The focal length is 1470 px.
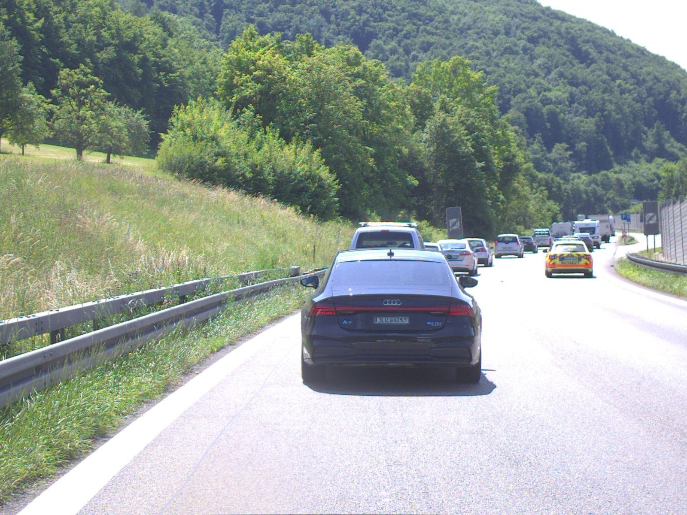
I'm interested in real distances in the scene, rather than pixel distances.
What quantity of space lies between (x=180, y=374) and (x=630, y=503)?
6.82m

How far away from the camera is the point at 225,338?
1965cm

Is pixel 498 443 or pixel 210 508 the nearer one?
pixel 210 508

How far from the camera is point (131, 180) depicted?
169 feet

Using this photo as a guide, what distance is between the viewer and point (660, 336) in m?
23.3

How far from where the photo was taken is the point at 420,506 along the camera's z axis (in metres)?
8.48

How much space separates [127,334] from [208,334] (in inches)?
152

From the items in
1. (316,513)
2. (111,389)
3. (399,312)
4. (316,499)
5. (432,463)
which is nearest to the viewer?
(316,513)

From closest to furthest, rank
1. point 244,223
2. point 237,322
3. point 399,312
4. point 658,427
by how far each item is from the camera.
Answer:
1. point 658,427
2. point 399,312
3. point 237,322
4. point 244,223

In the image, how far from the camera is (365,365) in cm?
1416

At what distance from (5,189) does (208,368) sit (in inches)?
662

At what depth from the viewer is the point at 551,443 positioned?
1122 cm

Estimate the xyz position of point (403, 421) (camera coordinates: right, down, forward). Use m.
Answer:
(0.51, 1.38, 12.44)

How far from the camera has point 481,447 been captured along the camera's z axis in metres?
10.9

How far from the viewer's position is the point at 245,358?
18652 millimetres

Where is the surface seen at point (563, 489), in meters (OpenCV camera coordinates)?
(1.36, 1.42, 9.10)

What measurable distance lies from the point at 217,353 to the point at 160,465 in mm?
8190

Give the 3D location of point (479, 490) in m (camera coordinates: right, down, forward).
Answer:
(0.83, 1.42, 9.02)

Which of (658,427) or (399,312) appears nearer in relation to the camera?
(658,427)

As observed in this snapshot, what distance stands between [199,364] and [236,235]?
123 ft

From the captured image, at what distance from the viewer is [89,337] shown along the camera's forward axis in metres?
13.2

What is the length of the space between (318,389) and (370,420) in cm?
276

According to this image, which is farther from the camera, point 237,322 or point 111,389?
point 237,322
